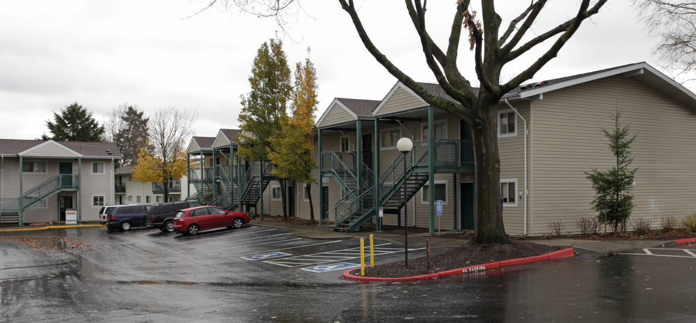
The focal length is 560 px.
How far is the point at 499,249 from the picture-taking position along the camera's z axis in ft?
50.1

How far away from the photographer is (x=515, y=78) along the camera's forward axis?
14.9 m

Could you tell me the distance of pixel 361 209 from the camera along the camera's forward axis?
26478 millimetres

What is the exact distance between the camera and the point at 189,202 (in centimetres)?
3642

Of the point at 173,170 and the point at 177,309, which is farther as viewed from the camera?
the point at 173,170

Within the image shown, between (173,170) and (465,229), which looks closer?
(465,229)

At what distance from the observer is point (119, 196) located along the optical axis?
223ft

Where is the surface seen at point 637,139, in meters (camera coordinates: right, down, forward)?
(12.07, -0.91, 23.35)

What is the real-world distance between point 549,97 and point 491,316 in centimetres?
1456

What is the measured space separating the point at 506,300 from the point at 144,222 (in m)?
29.9

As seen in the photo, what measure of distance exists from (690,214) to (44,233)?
1393 inches

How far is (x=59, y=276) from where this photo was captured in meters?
15.7

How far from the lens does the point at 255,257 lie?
19096 millimetres

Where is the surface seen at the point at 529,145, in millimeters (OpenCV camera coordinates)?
(6757, -585, 20844)

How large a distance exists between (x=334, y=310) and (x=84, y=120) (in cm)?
6603

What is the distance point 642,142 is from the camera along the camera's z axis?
77.2ft

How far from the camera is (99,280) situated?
14.9 meters

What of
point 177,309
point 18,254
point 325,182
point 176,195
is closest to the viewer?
point 177,309

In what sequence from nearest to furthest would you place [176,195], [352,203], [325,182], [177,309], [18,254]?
[177,309], [18,254], [352,203], [325,182], [176,195]

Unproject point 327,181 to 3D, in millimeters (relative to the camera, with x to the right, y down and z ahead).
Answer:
(-1227, 1249, 34282)

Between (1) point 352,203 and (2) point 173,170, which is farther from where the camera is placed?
(2) point 173,170

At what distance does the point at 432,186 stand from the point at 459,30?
811cm

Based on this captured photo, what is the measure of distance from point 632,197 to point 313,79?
680 inches
